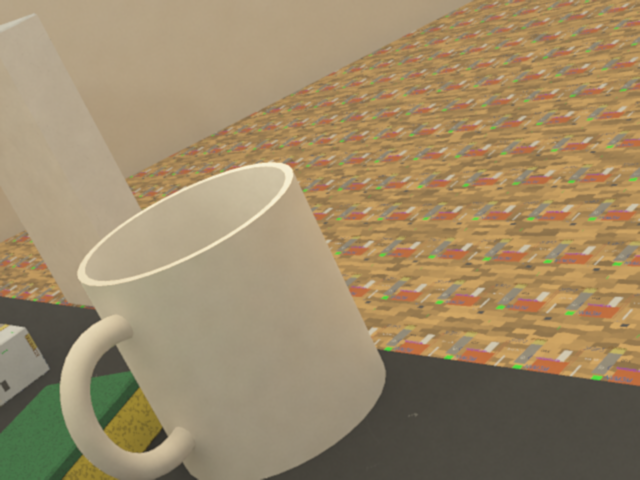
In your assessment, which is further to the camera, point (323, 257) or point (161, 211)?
point (161, 211)

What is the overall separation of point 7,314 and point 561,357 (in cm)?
112.7

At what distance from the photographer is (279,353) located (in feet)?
1.240

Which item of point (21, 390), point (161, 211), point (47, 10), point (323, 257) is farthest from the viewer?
point (47, 10)

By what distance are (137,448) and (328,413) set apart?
0.098 meters

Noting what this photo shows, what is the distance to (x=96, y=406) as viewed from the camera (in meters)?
0.440

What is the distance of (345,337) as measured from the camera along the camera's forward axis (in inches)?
15.65

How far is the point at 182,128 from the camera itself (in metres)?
3.986

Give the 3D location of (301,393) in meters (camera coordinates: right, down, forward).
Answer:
(-0.007, 0.055, 0.384)

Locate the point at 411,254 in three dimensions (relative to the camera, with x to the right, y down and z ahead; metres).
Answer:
(0.191, 0.030, 2.257)

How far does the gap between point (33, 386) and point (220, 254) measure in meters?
0.250

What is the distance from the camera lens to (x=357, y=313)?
0.414 metres

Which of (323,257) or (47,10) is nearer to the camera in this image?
(323,257)

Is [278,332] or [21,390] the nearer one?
[278,332]

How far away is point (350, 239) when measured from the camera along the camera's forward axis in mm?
2480

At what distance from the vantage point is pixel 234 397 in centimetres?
37.9

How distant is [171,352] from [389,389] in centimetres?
8.8

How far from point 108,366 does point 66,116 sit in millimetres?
2025

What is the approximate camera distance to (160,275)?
14.27 inches

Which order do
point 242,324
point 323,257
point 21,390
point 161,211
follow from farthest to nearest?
1. point 21,390
2. point 161,211
3. point 323,257
4. point 242,324

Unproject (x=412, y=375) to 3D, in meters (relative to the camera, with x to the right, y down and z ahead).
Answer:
(0.035, 0.052, 0.414)

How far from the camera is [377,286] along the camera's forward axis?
2186 mm

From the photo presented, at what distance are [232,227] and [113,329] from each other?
8.9 centimetres
